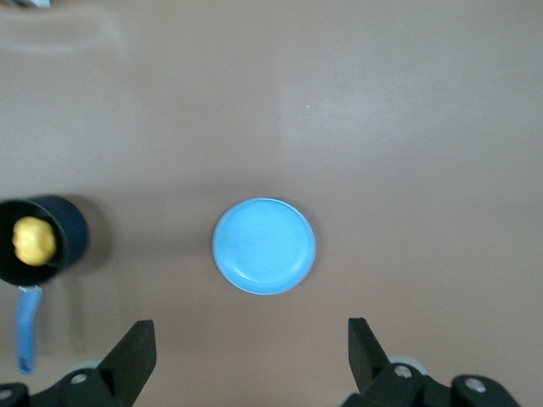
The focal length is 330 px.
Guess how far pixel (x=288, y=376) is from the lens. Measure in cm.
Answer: 72.4
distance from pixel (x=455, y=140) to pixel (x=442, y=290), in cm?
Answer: 30.5
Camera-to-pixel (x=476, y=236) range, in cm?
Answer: 65.1
